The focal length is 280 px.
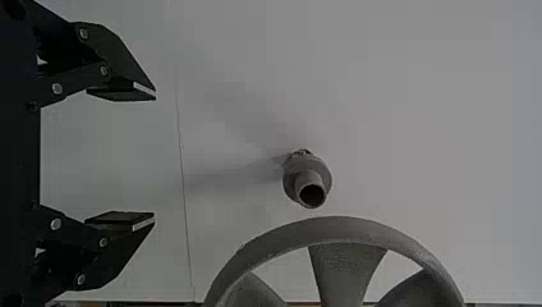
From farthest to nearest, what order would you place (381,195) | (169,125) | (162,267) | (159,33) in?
(162,267)
(381,195)
(169,125)
(159,33)

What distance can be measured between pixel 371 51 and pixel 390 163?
0.180 metres

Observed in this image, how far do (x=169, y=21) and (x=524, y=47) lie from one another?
0.518 meters

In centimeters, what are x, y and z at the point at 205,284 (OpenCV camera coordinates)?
(-12.5, 24.7, 52.6)

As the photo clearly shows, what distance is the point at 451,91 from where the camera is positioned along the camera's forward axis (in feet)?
1.379

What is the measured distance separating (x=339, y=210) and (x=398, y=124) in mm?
172

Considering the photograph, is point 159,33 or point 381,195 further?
point 381,195

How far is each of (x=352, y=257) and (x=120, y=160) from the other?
14.93 inches

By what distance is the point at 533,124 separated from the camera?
0.439m

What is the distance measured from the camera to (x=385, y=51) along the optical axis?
0.402 meters

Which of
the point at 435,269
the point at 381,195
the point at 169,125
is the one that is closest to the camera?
the point at 435,269

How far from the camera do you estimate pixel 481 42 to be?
40.0 cm

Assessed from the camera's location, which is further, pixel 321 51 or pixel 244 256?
pixel 321 51

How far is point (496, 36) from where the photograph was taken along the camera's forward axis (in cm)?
39.8

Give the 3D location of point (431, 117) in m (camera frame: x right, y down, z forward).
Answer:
(0.254, -0.060, 0.432)

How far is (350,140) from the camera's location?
0.442 m

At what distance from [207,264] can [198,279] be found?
4.0 cm

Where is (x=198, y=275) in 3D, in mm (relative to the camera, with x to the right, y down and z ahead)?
(-135, 227, 519)

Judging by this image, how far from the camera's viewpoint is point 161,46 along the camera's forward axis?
39.6cm

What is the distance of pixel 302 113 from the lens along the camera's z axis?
42.7 centimetres

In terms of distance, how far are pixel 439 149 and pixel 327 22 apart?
0.270 metres

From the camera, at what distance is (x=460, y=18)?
39.0cm

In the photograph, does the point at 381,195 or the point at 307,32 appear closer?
the point at 307,32
